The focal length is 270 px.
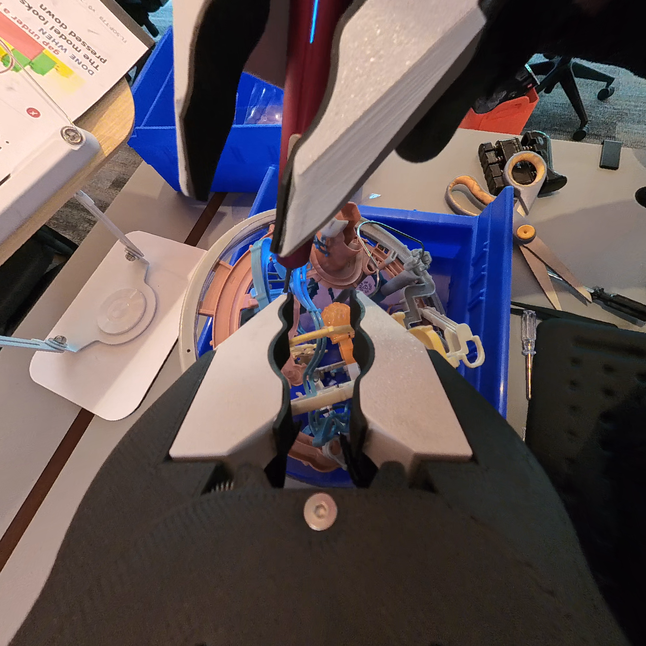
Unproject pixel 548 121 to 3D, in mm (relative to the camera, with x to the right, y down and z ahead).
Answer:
(1349, -1203, 1619)

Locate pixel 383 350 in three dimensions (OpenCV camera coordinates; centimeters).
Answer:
(2.1, 1.0, 9.3)

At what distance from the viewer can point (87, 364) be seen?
1.052ft

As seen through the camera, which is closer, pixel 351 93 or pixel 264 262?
pixel 351 93

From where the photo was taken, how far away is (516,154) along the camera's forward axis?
0.320 m

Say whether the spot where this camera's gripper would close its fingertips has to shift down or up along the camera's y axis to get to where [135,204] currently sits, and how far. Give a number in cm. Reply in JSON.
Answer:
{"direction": "up", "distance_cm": 16.4}

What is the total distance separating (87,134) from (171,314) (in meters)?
0.185

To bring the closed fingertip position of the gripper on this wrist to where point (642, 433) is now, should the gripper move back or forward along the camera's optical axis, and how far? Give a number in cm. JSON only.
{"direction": "forward", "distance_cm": 6.3}

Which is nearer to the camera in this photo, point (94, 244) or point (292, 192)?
point (292, 192)

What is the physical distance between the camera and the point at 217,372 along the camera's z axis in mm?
84

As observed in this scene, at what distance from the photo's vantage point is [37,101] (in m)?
0.188

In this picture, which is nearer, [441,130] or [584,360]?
[441,130]

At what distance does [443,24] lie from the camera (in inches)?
1.99

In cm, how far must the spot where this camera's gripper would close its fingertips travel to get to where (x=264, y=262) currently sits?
3.8

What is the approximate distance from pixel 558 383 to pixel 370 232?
218mm

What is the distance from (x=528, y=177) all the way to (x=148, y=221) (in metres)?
0.504

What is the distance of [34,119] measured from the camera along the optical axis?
0.186m

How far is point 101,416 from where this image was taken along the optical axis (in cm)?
29.7

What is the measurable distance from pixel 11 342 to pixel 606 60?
1.595 feet

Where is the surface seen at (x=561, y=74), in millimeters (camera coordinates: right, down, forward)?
(1324, -1378, 1505)

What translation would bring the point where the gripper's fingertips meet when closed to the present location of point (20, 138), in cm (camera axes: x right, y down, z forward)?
(-20.4, -10.9, 3.1)

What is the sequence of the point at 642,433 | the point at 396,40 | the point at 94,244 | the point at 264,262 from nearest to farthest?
the point at 396,40
the point at 264,262
the point at 642,433
the point at 94,244

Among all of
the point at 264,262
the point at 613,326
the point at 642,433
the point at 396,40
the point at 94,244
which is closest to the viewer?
the point at 396,40

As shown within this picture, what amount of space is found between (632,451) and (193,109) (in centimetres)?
34.8

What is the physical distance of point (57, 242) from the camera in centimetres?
108.9

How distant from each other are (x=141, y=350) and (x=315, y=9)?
0.347m

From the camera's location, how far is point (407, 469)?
0.209 feet
